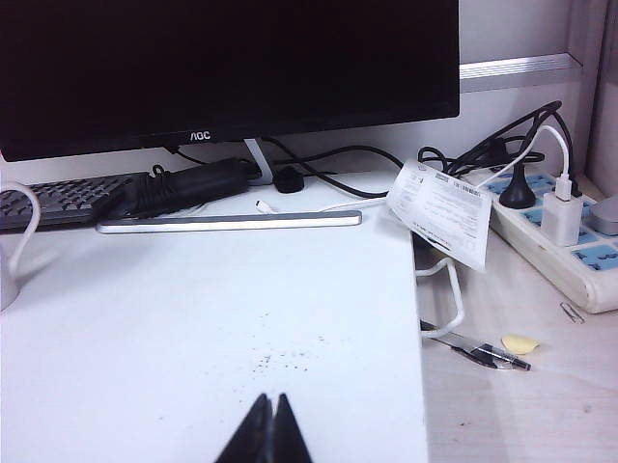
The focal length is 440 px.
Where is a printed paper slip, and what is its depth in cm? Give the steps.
Position in the image: (444, 215)
Opposite edges: (393, 184), (487, 234)
Apparent span = √((487 − 393)² + (234 − 184)²) = 106 px
True span ≈ 10.3 cm
Depth = focal length × true span / apparent span = 440 × 10.3 / 106 = 42.8 cm
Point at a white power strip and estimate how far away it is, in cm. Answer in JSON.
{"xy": [552, 258], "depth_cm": 39.1}
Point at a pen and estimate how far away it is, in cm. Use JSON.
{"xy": [492, 354], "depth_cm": 33.5}
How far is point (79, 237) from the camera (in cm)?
49.1
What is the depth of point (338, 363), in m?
0.27
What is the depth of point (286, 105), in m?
0.45
